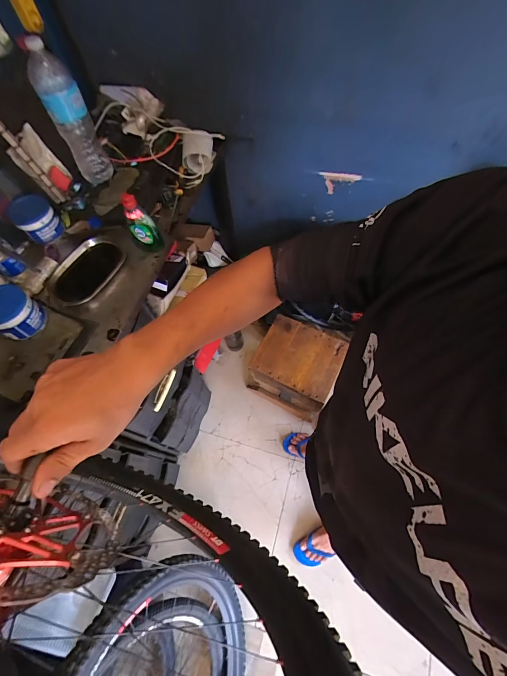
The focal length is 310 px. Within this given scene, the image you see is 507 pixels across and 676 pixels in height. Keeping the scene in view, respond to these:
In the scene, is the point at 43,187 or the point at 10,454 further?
the point at 43,187

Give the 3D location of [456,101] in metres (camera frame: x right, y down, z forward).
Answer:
(0.503, -0.587, 0.779)

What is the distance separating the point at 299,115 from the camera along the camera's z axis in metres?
0.876

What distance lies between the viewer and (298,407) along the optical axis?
138.9 cm

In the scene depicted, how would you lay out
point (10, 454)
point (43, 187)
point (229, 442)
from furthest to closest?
point (229, 442), point (43, 187), point (10, 454)

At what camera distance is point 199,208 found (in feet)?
4.128

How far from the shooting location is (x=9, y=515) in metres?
0.278

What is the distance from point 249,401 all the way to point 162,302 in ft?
2.275

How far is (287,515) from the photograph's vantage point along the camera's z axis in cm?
130.1

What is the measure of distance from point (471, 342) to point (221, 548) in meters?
0.470

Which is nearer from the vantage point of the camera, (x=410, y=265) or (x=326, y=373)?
(x=410, y=265)

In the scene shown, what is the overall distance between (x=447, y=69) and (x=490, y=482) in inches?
35.56

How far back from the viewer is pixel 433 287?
22.6 cm

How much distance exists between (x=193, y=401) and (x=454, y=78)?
1.255 meters

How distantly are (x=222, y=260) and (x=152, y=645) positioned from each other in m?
1.477

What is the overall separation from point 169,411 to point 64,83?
954mm

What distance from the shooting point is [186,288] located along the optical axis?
1238 mm

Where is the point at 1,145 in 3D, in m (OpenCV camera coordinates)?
(-0.585, -0.447, 0.728)

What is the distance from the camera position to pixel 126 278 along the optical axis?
81.3cm

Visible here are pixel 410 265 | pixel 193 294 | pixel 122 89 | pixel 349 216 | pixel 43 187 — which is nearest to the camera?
pixel 410 265

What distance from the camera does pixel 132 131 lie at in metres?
0.956

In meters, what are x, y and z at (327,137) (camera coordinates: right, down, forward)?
(0.210, -0.573, 0.899)

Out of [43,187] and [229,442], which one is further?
[229,442]
